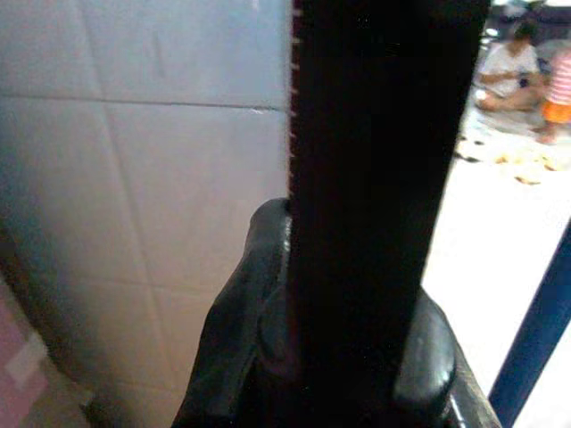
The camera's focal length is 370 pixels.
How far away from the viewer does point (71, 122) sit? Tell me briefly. Roughly 36.8 cm from the viewpoint.
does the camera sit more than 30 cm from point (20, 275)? Yep.
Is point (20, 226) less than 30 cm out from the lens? Nope.
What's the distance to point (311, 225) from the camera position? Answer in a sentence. Point (311, 225) sits about 6.0 cm away.
